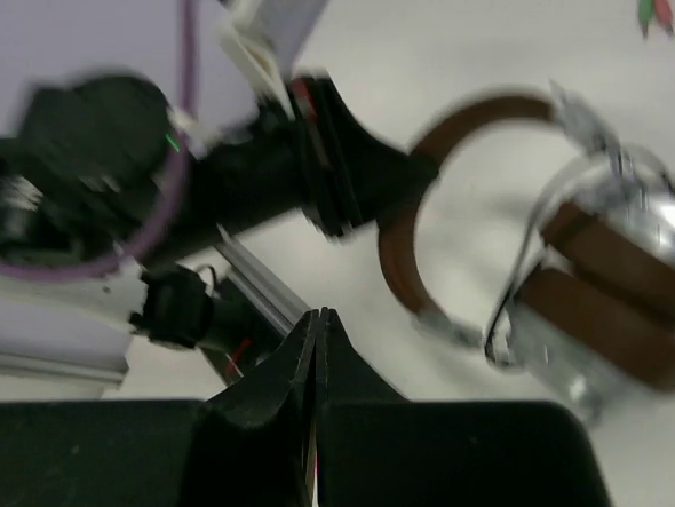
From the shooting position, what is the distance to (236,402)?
74 mm

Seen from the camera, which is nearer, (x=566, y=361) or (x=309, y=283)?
(x=566, y=361)

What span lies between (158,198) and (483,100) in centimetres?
20.3

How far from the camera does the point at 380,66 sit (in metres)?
0.559

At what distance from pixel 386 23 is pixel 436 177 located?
0.357 meters

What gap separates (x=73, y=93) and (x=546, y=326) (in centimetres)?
22.2

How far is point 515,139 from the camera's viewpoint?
0.392 meters

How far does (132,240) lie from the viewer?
0.750ft

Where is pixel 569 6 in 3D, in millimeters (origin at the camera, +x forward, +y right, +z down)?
(395, 203, -217)

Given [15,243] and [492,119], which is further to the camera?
[492,119]

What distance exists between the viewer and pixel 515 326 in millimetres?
206

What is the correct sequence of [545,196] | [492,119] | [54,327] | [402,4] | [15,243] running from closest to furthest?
[15,243]
[492,119]
[545,196]
[402,4]
[54,327]

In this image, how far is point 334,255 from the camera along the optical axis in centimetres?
51.0

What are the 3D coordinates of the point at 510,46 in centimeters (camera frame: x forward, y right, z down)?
(42.7, 16.4, -19.6)

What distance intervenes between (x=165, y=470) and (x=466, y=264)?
14.88 inches

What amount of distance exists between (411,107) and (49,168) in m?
0.392

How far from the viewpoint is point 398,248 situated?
0.990ft

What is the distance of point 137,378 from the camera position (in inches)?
30.22

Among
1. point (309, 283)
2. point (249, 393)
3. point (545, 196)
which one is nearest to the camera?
point (249, 393)

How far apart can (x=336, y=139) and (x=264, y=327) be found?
1.112 ft

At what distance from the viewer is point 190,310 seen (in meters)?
0.490

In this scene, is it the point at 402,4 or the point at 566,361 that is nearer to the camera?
the point at 566,361

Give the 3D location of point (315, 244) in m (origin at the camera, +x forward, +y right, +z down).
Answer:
(0.540, -0.027, -0.011)
